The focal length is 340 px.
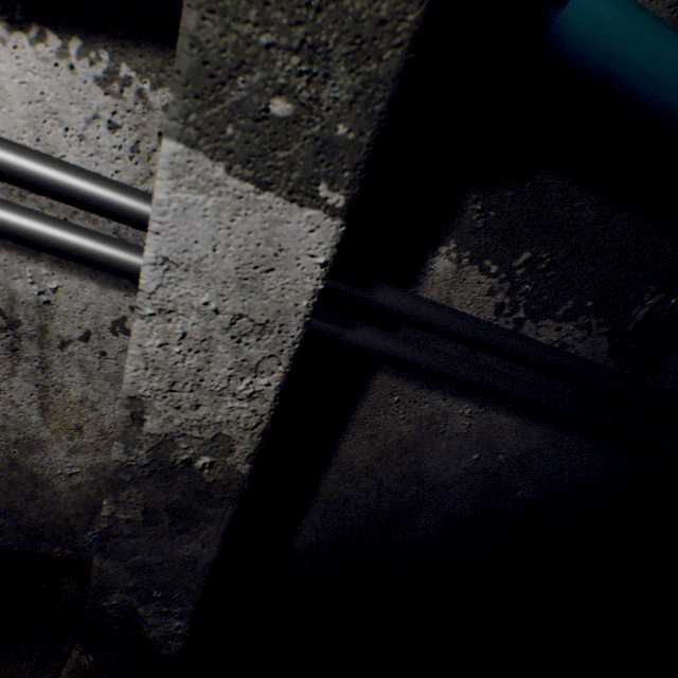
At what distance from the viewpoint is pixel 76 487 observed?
962 millimetres

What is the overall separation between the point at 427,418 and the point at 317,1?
89 centimetres

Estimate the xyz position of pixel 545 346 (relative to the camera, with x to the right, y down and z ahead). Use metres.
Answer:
(0.47, 0.02, 0.77)

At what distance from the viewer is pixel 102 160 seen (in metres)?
0.64

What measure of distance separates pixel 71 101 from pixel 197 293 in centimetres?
43

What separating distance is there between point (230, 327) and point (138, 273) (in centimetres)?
21

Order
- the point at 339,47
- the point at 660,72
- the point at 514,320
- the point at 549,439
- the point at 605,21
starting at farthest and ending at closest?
1. the point at 549,439
2. the point at 514,320
3. the point at 660,72
4. the point at 605,21
5. the point at 339,47

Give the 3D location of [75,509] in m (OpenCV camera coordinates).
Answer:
(-0.77, 0.50, 0.99)

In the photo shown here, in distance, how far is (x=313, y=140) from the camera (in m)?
0.46

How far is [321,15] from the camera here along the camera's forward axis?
40 centimetres

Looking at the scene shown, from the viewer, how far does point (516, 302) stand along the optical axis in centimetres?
83

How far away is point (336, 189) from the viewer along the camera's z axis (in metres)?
0.49

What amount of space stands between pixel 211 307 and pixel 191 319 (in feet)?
0.13

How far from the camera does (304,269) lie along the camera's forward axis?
1.76 ft

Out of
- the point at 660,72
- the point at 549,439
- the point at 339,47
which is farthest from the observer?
the point at 549,439

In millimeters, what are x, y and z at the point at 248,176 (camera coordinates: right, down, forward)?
(-127, -227, 474)

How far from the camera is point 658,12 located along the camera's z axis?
1.94 feet

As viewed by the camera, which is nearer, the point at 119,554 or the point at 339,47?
the point at 339,47

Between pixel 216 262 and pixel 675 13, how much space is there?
35.5 inches

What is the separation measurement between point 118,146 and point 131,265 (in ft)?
0.76

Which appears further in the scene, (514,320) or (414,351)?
(514,320)

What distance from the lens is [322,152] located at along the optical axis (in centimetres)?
47
